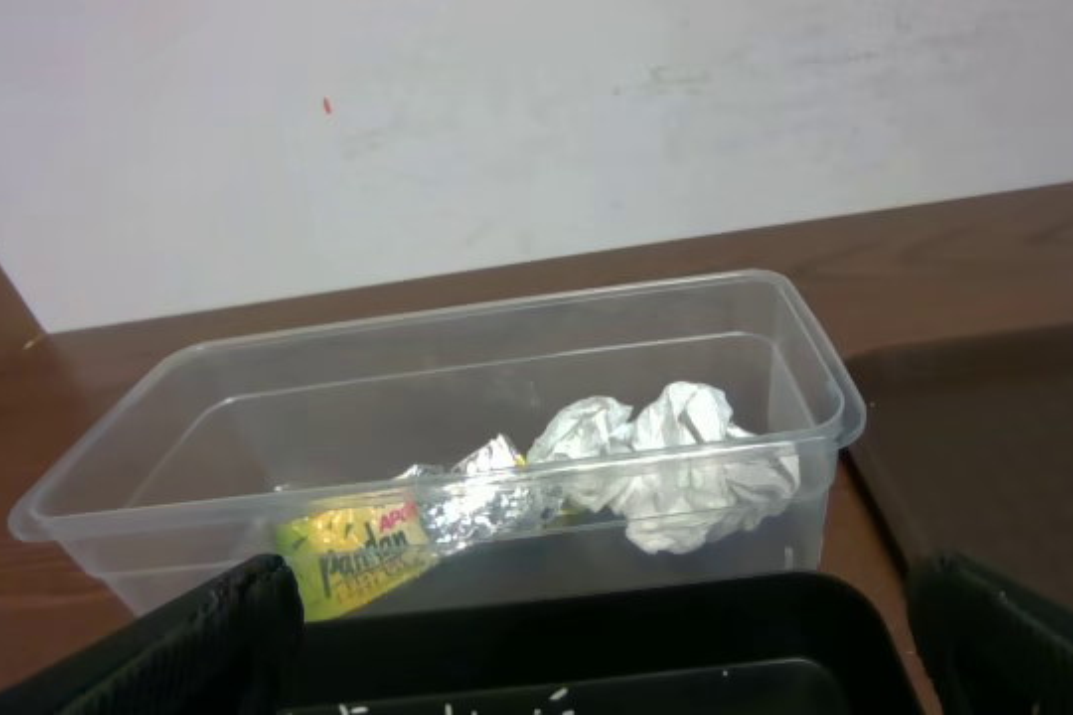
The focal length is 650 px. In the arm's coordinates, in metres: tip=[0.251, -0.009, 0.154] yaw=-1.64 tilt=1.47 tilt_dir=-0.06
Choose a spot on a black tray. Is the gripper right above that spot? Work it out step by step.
Black tray: at (767, 644)
Going straight down, the gripper lands: below the image
Gap right in the image ≈ 0.049 m
Gap up in the image ≈ 0.091 m
Image right, in the arm's axes = (cos(yaw), sin(yaw)) = (cos(-1.64), sin(-1.64)) = (-0.069, -0.998)
Image up, in the arm's axes = (-sin(yaw), cos(yaw)) = (0.998, -0.069)
Move = gap right * image right + gap up * image up = 0.049 * (-0.069, -0.998) + 0.091 * (0.998, -0.069) = (0.087, -0.055) m
New position = tip + move = (0.251, -0.009) + (0.087, -0.055) = (0.338, -0.064) m
Distance to move = sqrt(0.087^2 + (-0.055)^2) = 0.103 m
Lined up (within 0.02 m)? 0.103 >= 0.02, so no
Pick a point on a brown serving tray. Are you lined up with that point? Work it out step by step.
Brown serving tray: at (1042, 447)
Going straight down, the gripper lands: below the image
Gap right in the image ≈ 0.208 m
Gap up in the image ≈ 0.189 m
Image right, in the arm's axes = (cos(yaw), sin(yaw)) = (cos(-1.64), sin(-1.64)) = (-0.069, -0.998)
Image up, in the arm's axes = (-sin(yaw), cos(yaw)) = (0.998, -0.069)
Move = gap right * image right + gap up * image up = 0.208 * (-0.069, -0.998) + 0.189 * (0.998, -0.069) = (0.174, -0.221) m
New position = tip + move = (0.251, -0.009) + (0.174, -0.221) = (0.425, -0.230) m
Distance to move = sqrt(0.174^2 + (-0.221)^2) = 0.281 m
Lined up (within 0.02 m)? 0.281 >= 0.02, so no
